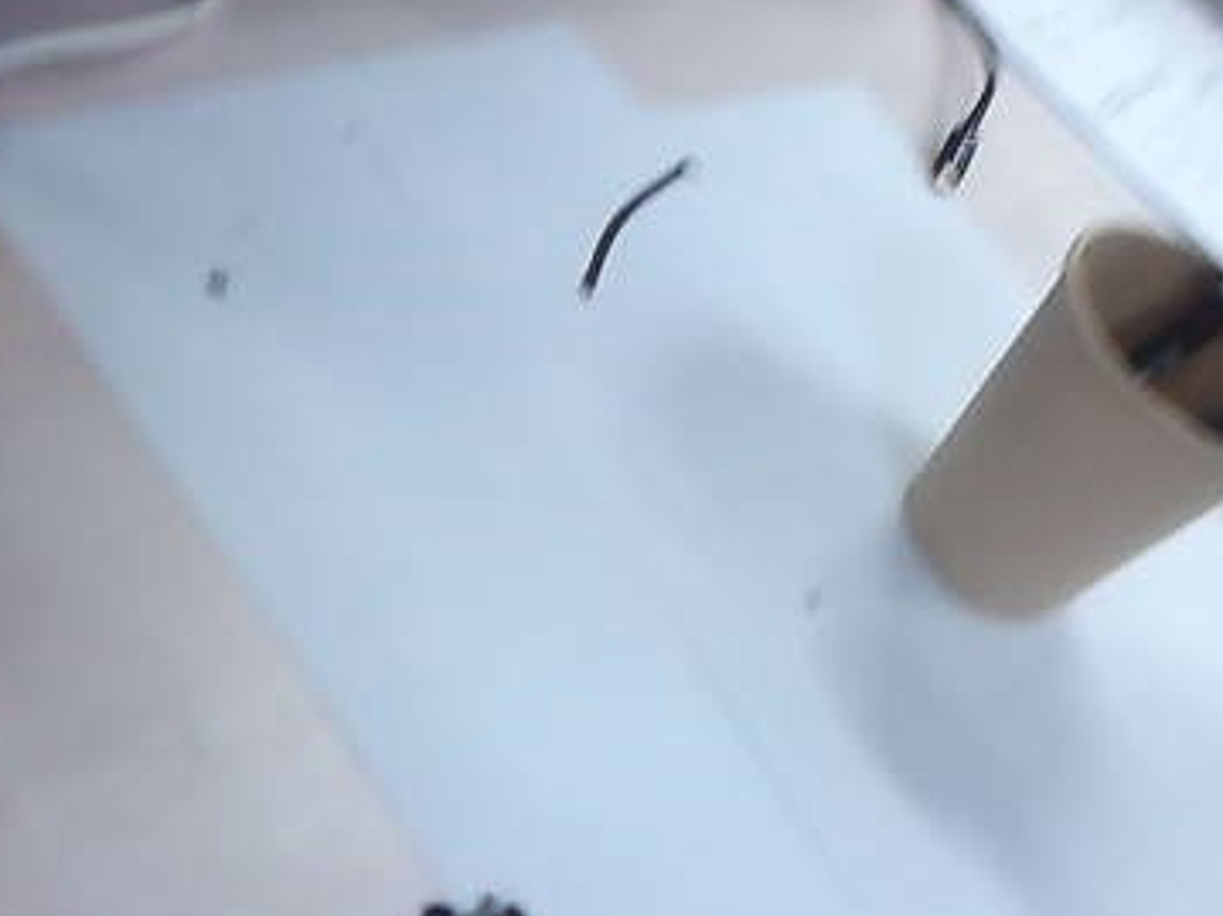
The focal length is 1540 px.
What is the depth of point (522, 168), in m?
0.459
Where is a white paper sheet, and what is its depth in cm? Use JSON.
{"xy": [819, 822], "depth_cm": 35.6}
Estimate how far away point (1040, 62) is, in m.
0.639
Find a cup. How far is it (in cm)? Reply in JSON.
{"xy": [1074, 464], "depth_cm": 37.4}
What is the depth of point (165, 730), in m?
0.305
